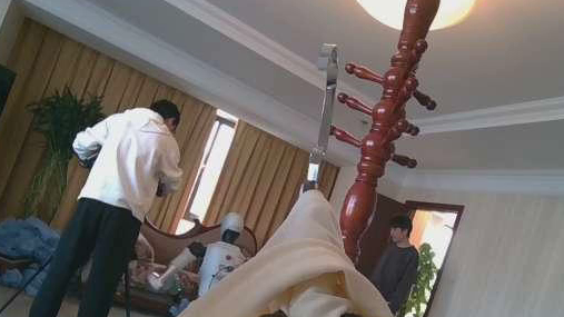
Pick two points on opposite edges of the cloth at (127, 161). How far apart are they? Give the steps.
Actual size ≈ 61.2 cm
Opposite edges: (122, 113), (134, 215)
Size in pixels = sqrt((134 - 122)^2 + (215 - 113)^2) = 103 px
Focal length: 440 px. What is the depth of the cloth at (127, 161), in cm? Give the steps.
Depth = focal length * actual size / size in pixels = 440 * 61.2 / 103 = 261.4 cm
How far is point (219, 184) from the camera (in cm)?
539.1
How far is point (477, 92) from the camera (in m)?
3.326
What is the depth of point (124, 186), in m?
2.541
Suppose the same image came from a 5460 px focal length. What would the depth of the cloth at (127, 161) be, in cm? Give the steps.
Depth = focal length * actual size / size in pixels = 5460 * 61.2 / 103 = 3244.2 cm
